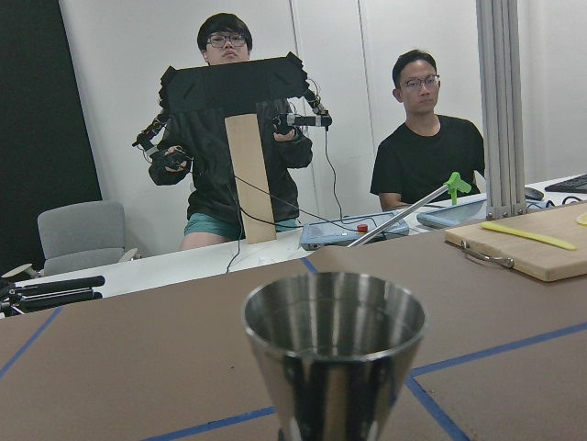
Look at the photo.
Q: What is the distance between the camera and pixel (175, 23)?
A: 2373 mm
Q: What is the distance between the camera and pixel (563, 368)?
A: 341 mm
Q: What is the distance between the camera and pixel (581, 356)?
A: 354 mm
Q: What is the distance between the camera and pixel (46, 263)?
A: 2177 mm
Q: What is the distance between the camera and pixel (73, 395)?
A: 415 mm
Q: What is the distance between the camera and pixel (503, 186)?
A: 774 mm
